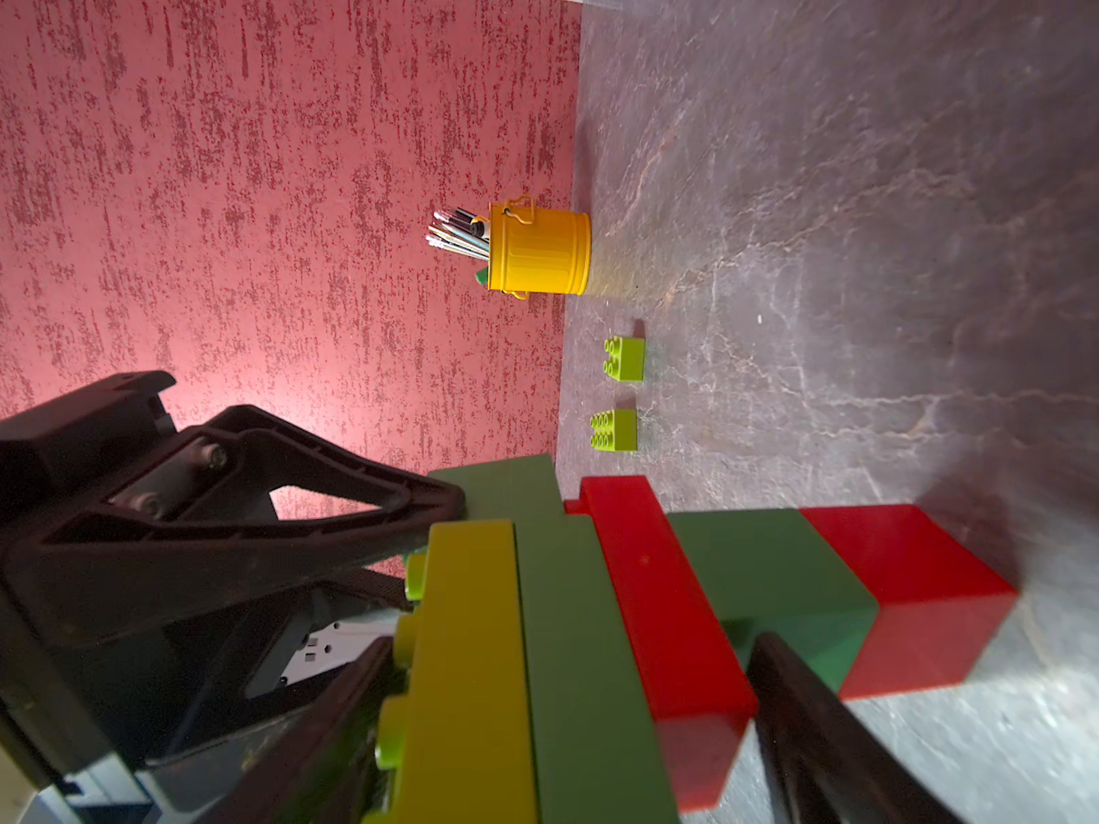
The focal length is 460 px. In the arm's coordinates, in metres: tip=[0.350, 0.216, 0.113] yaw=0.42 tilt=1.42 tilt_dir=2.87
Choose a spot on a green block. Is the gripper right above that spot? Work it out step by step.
Green block: pixel (777, 581)
Going straight down, the gripper lands at: (872, 650)
Error right in the picture: about 0.003 m
Error up in the picture: about 0.015 m
Picture right, in the arm's axes = (cos(yaw), sin(yaw)) = (cos(0.42), sin(0.42)) = (0.913, 0.408)
Picture up, in the arm's axes = (-sin(yaw), cos(yaw)) = (-0.408, 0.913)
Move = error right * picture right + error up * picture up = 0.003 * (0.913, 0.408) + 0.015 * (-0.408, 0.913) = (-0.003, 0.015) m
Target = tip + move = (0.350, 0.216) + (-0.003, 0.015) = (0.347, 0.231) m
Distance to move = sqrt((-0.003)^2 + 0.015^2) = 0.015 m
Lined up (within 0.02 m)? 0.015 < 0.02, so yes
